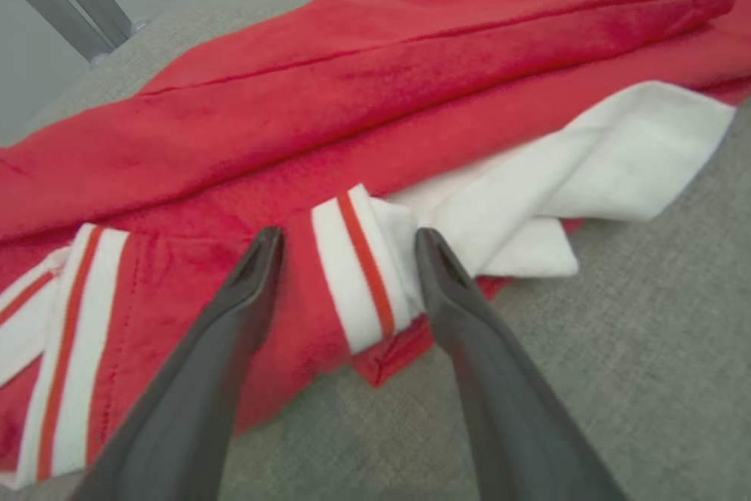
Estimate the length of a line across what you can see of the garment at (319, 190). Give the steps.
Actual span ≈ 12.4 cm
Opposite edges: (246, 29), (400, 366)
Span in pixels = √((400 - 246)² + (366 - 29)²) = 371 px
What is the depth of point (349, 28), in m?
0.124
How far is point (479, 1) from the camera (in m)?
0.146
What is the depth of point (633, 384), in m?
0.096
